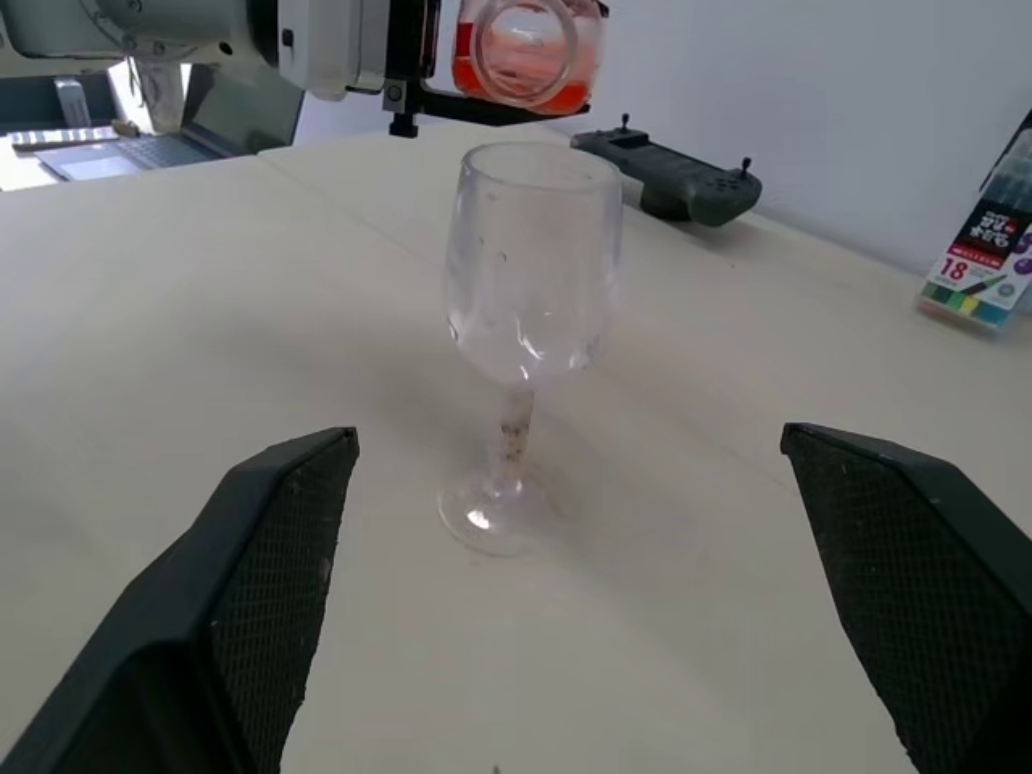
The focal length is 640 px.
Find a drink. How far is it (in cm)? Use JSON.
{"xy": [520, 70], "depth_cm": 24.2}
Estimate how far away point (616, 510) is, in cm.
32.8
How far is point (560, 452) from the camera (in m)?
0.360
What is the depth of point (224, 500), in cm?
7.3
